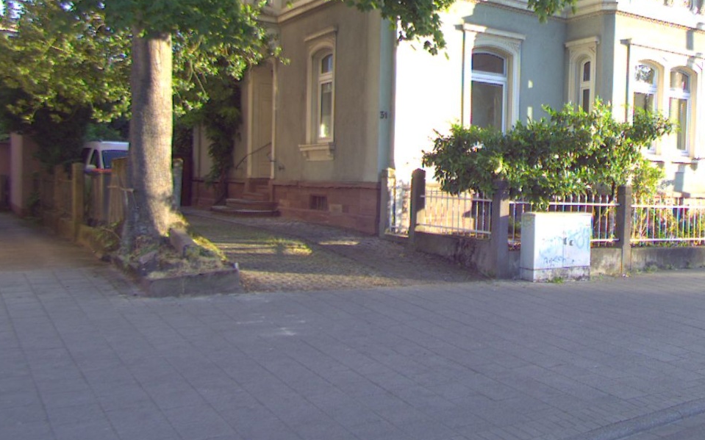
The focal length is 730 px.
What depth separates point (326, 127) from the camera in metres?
16.4

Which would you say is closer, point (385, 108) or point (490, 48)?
point (385, 108)

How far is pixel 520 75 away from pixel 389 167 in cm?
379

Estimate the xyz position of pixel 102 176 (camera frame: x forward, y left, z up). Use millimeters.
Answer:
(13310, 4170, 727)

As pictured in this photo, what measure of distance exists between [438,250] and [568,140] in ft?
8.86

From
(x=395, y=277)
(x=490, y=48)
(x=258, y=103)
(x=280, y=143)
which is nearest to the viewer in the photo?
(x=395, y=277)

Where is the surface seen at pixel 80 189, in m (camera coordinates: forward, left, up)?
(15.85, 5.38, 0.61)

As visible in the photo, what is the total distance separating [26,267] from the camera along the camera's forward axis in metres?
9.91

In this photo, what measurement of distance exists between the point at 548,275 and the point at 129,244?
220 inches

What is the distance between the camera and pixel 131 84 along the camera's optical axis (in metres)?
9.72

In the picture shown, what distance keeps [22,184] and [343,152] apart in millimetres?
11554

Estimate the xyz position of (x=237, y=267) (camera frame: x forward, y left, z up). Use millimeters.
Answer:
(10117, 1487, -597)

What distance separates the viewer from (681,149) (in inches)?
614

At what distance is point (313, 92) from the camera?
645 inches

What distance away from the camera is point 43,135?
20866 millimetres

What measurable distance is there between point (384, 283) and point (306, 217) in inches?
281

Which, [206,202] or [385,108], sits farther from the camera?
[206,202]

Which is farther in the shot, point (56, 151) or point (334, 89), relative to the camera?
point (56, 151)

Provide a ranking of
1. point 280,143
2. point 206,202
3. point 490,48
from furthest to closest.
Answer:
point 206,202, point 280,143, point 490,48

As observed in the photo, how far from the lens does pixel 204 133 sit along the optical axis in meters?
21.5

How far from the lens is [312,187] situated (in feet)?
53.1

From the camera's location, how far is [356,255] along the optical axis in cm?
1144

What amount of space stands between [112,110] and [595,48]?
9279 mm
